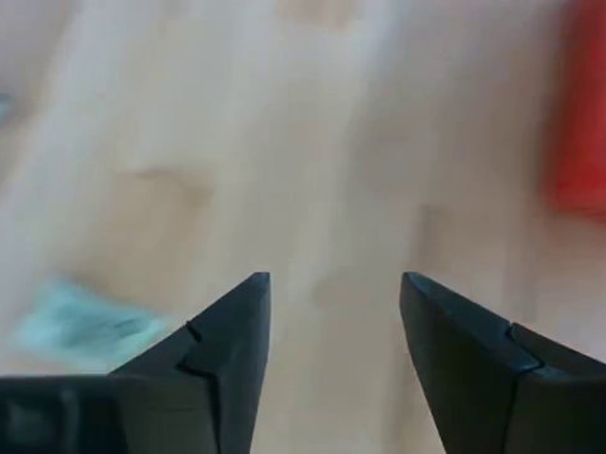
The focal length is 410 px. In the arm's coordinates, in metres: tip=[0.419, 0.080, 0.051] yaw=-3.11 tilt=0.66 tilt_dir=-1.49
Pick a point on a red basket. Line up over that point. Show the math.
Red basket: at (595, 187)
Going straight down, the gripper lands at: (335, 314)
Gap right in the picture ≈ 0.082 m
Gap up in the picture ≈ 0.036 m
Picture right, in the arm's axes = (cos(yaw), sin(yaw)) = (cos(-3.11), sin(-3.11)) = (-1.000, -0.032)
Picture up, in the arm's axes = (-sin(yaw), cos(yaw)) = (0.032, -1.000)
Move = gap right · picture right + gap up · picture up = 0.082 · (-1.000, -0.032) + 0.036 · (0.032, -1.000) = (-0.081, -0.039) m
New position = tip + move = (0.419, 0.080) + (-0.081, -0.039) = (0.338, 0.041) m
Length of the move = √((-0.081)² + (-0.039)²) = 0.090 m
Already lined up (within 0.02 m)? 0.090 ≥ 0.02, so no
